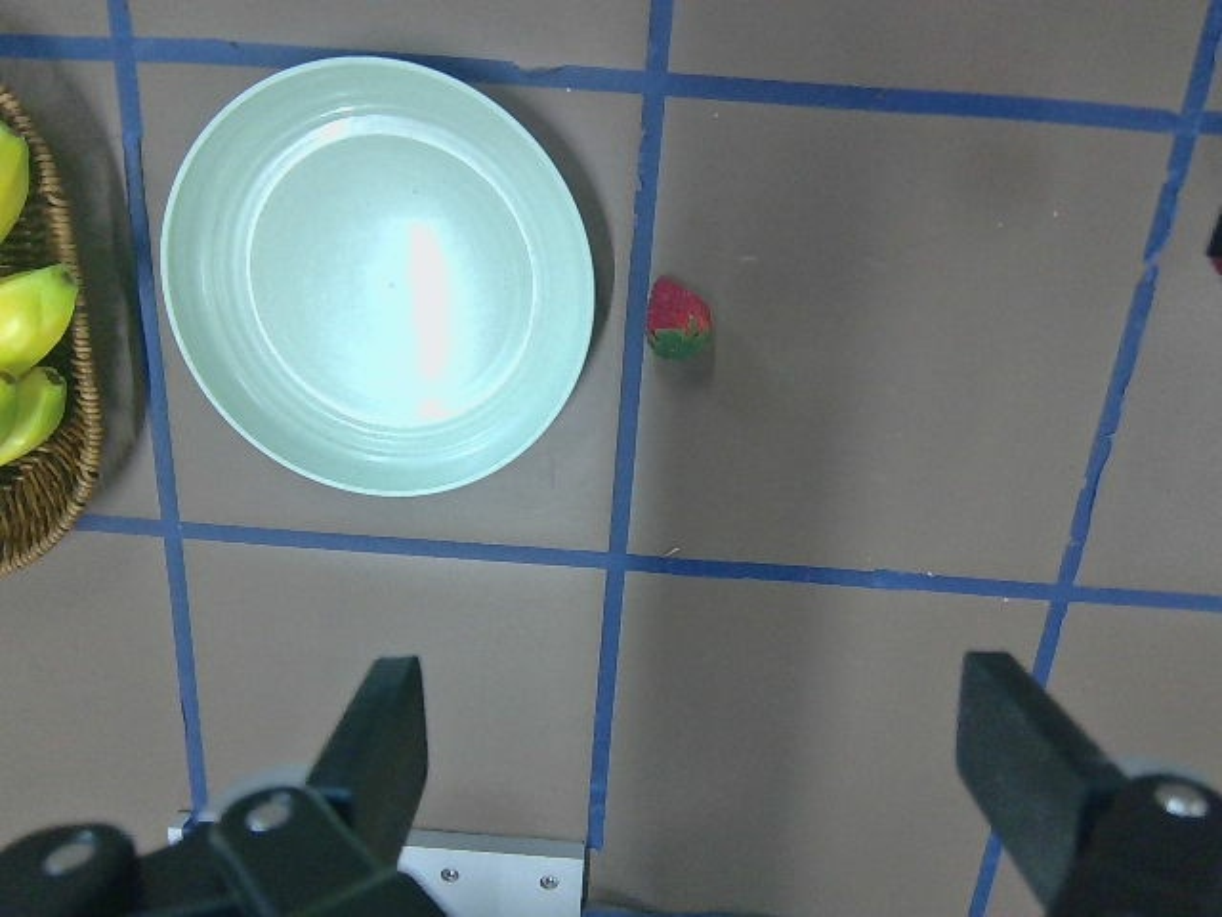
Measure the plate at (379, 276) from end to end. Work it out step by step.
True size ≈ 19.7 cm
Opposite edges: (377, 58), (377, 493)
Size in pixels = 493 - 58 = 435 px
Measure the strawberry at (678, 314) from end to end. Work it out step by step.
True size ≈ 3.6 cm
Opposite edges: (678, 283), (678, 358)
Size in pixels = 358 - 283 = 75 px
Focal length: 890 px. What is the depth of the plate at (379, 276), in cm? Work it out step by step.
Distance = focal length · true size / size in pixels = 890 · 19.7 / 435 = 40.3 cm
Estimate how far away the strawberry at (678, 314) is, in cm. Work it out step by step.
Distance = focal length · true size / size in pixels = 890 · 3.6 / 75 = 42.7 cm
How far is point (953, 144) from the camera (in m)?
0.399
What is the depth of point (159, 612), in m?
0.491
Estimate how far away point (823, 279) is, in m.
0.421
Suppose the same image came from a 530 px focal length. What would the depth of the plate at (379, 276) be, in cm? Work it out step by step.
Distance = focal length · true size / size in pixels = 530 · 19.7 / 435 = 24.0 cm
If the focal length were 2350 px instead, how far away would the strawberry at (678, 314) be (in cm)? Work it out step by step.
Distance = focal length · true size / size in pixels = 2350 · 3.6 / 75 = 112.8 cm
